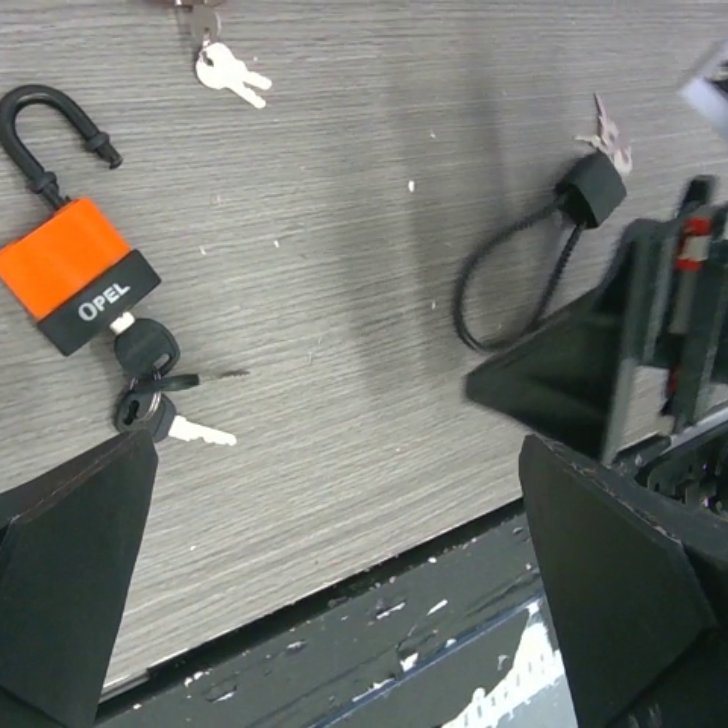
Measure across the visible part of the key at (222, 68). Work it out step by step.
Physical size ≈ 3.2 cm
Edge pixels: (197, 58), (269, 87)
Size in pixels = √((269 − 197)² + (87 − 58)²) = 78 px
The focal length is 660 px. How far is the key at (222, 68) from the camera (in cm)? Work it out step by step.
Distance from the camera = focal length × physical size ÷ size in pixels = 660 × 3.2 ÷ 78 = 27.1 cm
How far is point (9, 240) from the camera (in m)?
0.240
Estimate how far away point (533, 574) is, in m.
0.413
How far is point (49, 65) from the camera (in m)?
0.240
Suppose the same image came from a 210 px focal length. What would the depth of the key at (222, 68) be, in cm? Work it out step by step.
Distance from the camera = focal length × physical size ÷ size in pixels = 210 × 3.2 ÷ 78 = 8.6 cm
